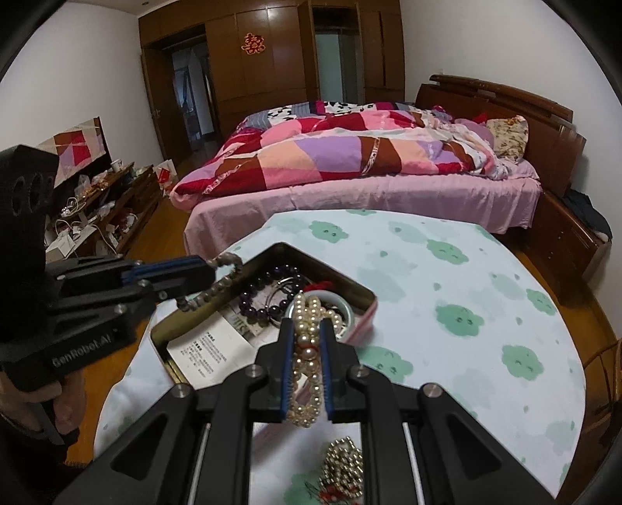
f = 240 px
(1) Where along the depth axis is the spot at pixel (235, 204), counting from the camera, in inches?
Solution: 32.1 inches.
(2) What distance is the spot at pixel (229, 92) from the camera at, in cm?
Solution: 236.6 centimeters.
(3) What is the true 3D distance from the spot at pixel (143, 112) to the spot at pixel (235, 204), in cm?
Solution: 273.6 centimeters.
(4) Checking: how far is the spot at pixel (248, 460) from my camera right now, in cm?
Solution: 4.6 centimeters.
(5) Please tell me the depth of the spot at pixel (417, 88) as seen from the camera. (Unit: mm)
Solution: 2238 millimeters.
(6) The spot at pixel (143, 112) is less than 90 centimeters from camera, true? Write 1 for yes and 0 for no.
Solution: 0
